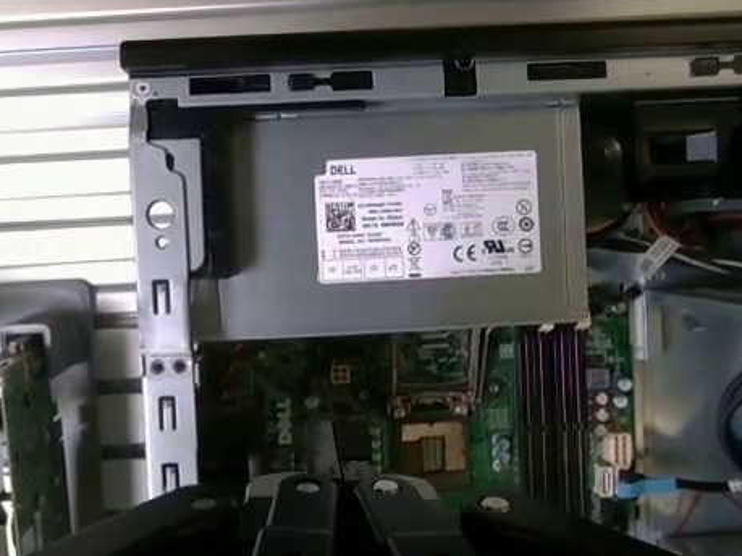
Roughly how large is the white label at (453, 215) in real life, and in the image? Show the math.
True size ≈ 7.7 cm
Edges: (317, 223), (537, 211)
Apparent size = sqrt((537 - 317)^2 + (223 - 211)^2) = 220 px
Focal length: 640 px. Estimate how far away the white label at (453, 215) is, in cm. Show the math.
Depth = focal length * true size / apparent size = 640 * 7.7 / 220 = 22.4 cm
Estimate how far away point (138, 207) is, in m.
0.206
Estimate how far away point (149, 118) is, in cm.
20.9
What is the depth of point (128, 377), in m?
0.381
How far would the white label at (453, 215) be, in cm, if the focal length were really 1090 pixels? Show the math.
Depth = focal length * true size / apparent size = 1090 * 7.7 / 220 = 38.1 cm
